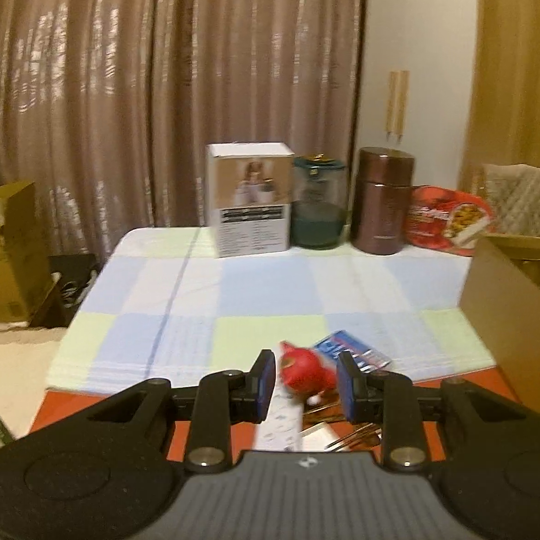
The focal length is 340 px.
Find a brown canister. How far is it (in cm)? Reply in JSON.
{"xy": [381, 201], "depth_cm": 61.3}
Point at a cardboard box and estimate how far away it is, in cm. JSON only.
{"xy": [248, 178], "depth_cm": 54.5}
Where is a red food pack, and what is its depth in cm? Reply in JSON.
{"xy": [445, 219], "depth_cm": 66.9}
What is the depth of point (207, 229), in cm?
69.8
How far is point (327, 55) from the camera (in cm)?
129.3
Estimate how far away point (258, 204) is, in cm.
57.4
